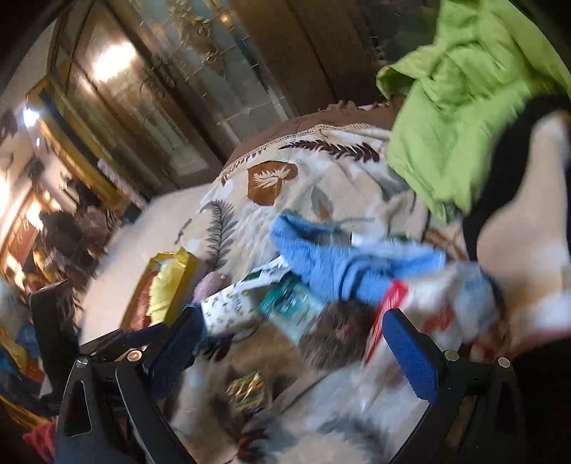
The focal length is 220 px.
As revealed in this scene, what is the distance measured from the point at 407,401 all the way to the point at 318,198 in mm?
282

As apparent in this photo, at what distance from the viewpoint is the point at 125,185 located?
6.153 feet

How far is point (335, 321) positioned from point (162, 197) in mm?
2430

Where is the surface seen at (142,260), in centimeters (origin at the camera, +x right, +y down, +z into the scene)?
(-118.6, 12.0, 147.5)

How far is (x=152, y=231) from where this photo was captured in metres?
1.684

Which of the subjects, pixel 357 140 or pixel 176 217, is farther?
pixel 176 217

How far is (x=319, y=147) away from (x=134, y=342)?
1.401 ft

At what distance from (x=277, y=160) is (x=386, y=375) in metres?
0.411

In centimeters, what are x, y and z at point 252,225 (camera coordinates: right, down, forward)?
(-6.2, -3.1, 34.6)

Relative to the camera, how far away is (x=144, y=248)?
1.579m

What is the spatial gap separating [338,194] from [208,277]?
219 mm

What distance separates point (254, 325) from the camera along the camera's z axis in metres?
0.252

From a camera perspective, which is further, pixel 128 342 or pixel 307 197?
pixel 307 197

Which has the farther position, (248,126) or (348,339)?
(248,126)

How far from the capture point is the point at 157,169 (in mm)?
1706

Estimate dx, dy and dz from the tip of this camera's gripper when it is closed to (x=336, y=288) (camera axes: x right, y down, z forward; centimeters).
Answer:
(3.9, 0.2, 6.0)

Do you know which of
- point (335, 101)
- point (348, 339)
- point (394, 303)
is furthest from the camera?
point (335, 101)

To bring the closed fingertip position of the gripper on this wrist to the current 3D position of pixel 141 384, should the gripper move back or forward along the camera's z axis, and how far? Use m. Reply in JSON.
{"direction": "back", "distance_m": 0.081}

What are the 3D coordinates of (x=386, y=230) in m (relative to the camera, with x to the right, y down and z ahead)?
(0.112, -0.017, 0.240)

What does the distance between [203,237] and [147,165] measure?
1952 mm

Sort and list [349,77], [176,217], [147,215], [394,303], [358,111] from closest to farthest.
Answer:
[394,303], [358,111], [349,77], [176,217], [147,215]

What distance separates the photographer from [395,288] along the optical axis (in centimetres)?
14.5

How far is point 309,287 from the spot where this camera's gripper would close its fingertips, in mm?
101

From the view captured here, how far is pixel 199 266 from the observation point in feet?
1.058

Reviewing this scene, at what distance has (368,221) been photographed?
25.8 cm

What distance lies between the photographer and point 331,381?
0.181 meters

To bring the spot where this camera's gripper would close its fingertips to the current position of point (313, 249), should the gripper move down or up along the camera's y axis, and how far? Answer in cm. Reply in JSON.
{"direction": "up", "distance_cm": 3.2}
